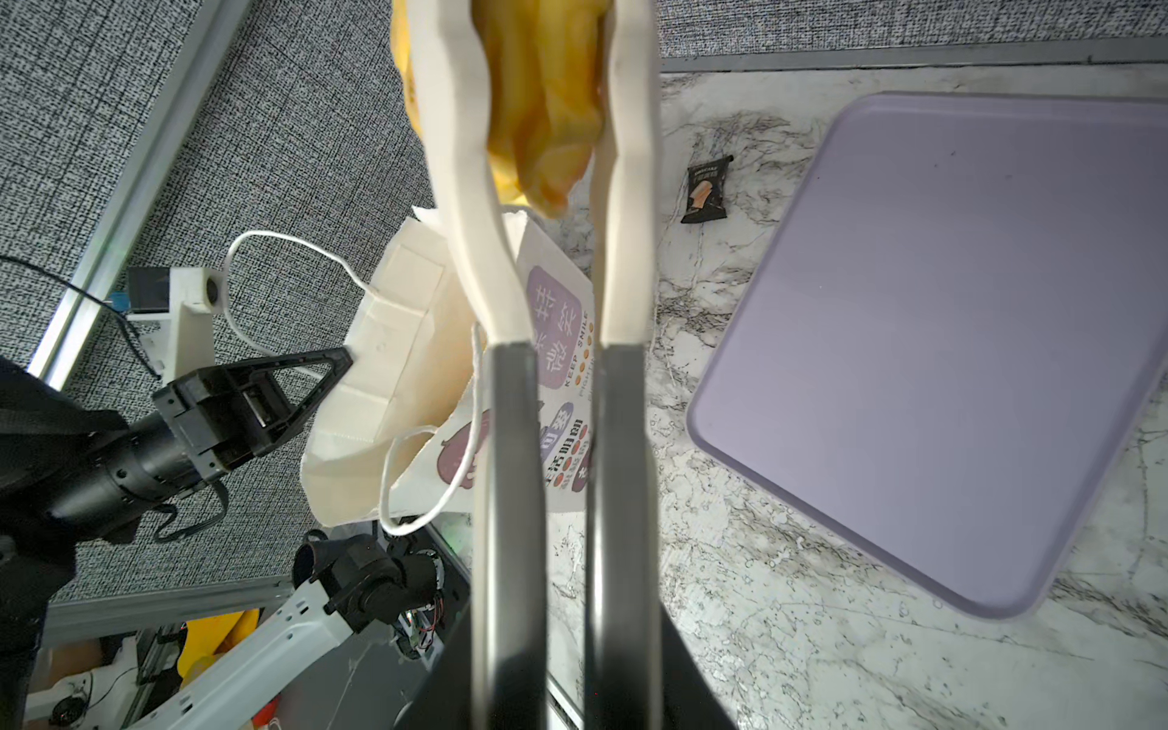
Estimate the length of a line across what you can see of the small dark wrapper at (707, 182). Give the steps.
Real size ~ 7.1 cm
Edge pixels: (703, 221), (710, 161)
Size in pixels = sqrt((710 - 703)**2 + (221 - 161)**2) = 60 px
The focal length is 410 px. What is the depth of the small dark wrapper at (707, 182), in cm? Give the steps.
Distance = focal length * real size / size in pixels = 410 * 7.1 / 60 = 48.5 cm
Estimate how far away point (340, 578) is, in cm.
46.3
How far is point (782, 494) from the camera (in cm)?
37.5
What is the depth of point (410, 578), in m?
0.517
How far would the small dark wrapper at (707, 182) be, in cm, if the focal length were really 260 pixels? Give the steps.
Distance = focal length * real size / size in pixels = 260 * 7.1 / 60 = 30.8 cm
